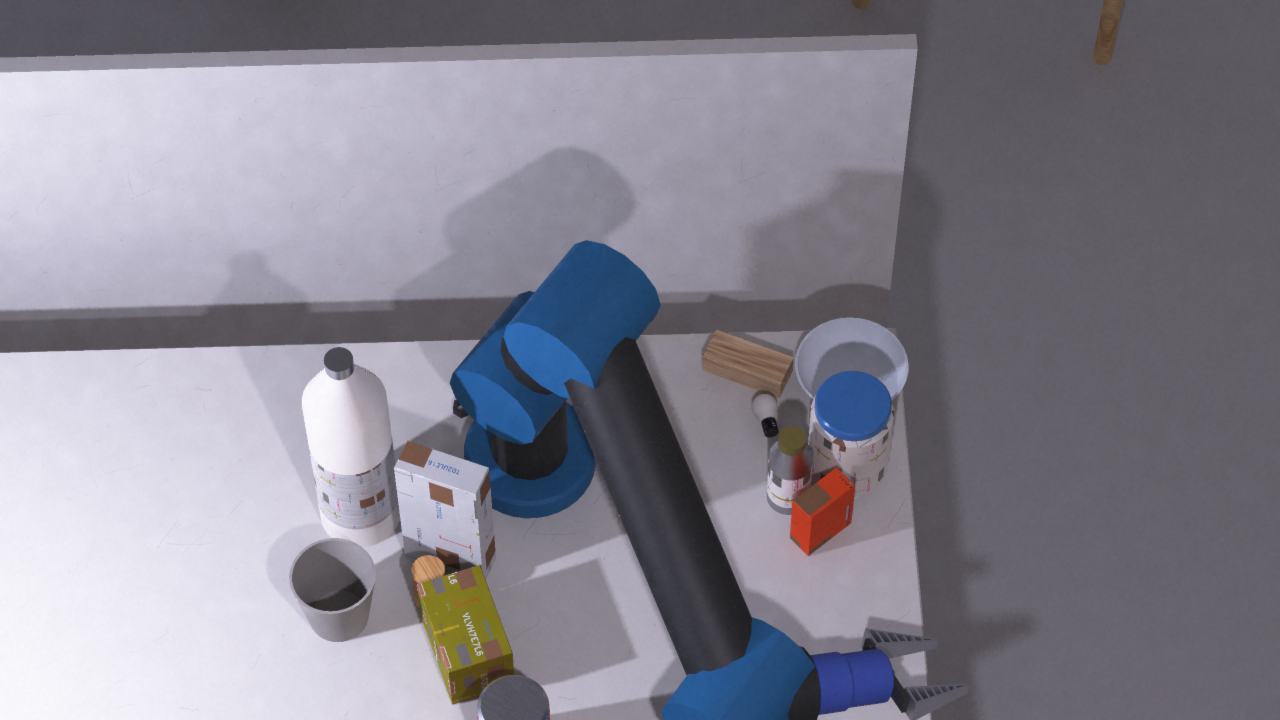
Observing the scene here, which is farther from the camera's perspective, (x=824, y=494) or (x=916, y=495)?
(x=916, y=495)

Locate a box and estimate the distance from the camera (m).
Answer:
(445, 508), 3.430 m

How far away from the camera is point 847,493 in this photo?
3516 mm

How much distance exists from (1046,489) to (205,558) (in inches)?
57.40

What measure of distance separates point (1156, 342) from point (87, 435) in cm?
173.0

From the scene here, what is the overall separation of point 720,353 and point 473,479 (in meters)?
0.404

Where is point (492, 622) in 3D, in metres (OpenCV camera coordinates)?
(-0.154, 0.274, 3.436)

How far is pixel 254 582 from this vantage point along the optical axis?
3547 millimetres

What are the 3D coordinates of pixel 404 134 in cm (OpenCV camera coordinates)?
(-25.9, -24.8, 361.4)

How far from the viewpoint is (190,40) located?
16.450 ft

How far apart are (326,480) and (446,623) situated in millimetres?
198

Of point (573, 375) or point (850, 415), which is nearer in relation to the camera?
point (573, 375)

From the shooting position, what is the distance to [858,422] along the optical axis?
3500 millimetres

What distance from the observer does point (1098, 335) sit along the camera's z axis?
4.723 m

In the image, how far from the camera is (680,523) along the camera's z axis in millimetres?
3260

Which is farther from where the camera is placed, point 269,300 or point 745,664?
point 269,300

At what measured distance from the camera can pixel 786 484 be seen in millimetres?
3537

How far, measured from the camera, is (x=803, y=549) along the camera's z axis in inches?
140.24
